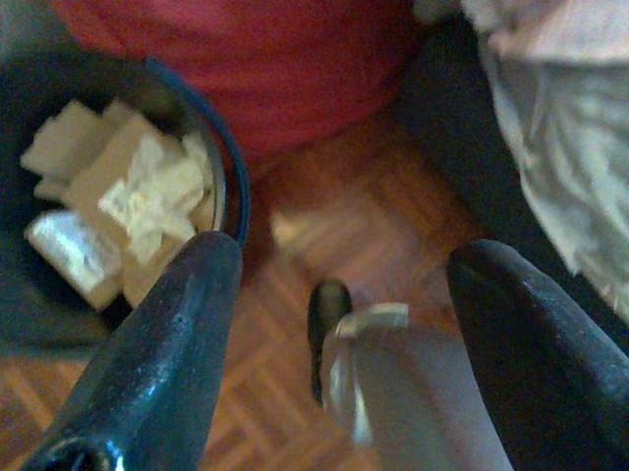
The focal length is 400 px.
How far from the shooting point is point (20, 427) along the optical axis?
2.050ft

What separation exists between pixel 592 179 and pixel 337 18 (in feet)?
0.993

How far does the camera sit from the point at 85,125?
45.6cm

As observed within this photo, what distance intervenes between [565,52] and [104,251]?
0.520 metres

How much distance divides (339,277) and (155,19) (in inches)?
17.39

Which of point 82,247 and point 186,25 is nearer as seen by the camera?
point 186,25

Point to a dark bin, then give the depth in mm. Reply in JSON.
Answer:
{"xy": [119, 196], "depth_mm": 481}

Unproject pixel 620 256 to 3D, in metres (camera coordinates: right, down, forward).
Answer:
(0.320, 0.023, 0.406)

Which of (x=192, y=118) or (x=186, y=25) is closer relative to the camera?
(x=186, y=25)

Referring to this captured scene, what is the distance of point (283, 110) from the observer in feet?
1.662

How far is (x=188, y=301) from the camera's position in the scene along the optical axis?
67 millimetres

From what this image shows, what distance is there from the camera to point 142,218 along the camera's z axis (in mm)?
483

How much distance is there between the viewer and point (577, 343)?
6.1 centimetres

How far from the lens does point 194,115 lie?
16.75 inches

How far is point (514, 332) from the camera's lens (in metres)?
0.072

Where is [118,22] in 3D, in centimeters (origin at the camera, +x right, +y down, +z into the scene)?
(-15.9, -17.4, 32.0)

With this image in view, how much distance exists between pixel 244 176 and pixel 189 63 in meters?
0.125

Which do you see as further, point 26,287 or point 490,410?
point 26,287
